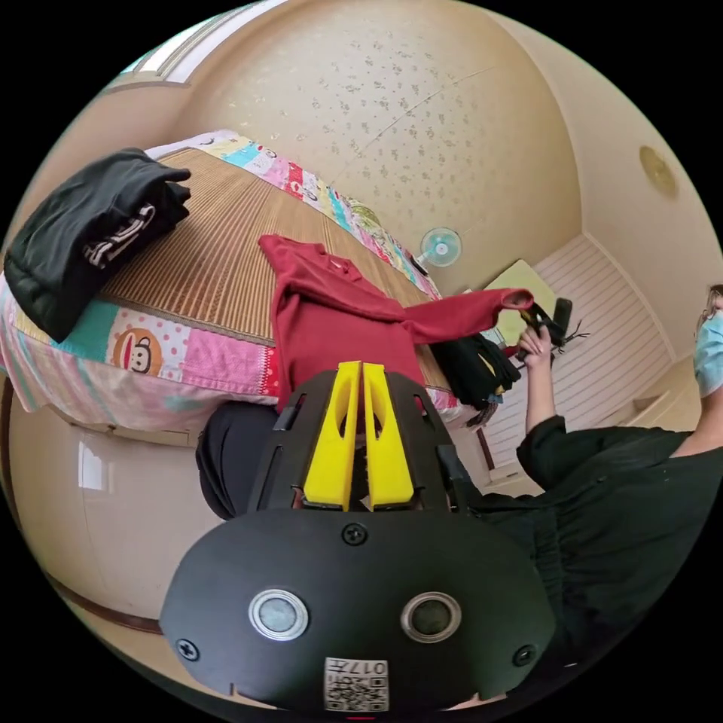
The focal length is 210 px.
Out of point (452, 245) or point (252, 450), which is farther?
point (452, 245)

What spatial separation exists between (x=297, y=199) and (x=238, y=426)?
0.955 meters

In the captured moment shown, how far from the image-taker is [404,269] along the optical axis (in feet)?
4.520

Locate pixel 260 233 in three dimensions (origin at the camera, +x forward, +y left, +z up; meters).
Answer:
(0.446, 0.271, 0.353)

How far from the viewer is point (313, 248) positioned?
55.1 centimetres

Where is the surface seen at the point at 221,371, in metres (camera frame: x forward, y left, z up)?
(0.252, 0.195, -0.003)

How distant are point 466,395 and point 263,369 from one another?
2.566 ft

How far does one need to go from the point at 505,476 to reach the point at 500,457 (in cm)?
27.2

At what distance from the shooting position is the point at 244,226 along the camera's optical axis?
413 mm

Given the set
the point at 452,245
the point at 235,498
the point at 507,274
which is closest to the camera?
the point at 235,498

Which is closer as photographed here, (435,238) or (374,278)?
(374,278)

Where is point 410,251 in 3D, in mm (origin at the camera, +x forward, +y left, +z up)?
(1883, -444, 1164)

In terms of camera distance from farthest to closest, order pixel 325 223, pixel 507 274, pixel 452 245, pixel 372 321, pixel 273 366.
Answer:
pixel 507 274 → pixel 452 245 → pixel 325 223 → pixel 372 321 → pixel 273 366

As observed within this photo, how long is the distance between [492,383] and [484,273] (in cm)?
215.8

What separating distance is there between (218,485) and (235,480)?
2.02 inches

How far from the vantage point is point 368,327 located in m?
0.518

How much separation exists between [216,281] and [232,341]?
0.411 feet

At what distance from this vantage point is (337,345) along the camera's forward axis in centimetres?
41.1

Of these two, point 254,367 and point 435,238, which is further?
point 435,238

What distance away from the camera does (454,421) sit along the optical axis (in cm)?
99.9

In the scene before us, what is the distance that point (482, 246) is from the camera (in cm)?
192.9

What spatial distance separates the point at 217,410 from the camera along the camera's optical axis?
0.892ft

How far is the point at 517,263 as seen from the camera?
211.0 cm
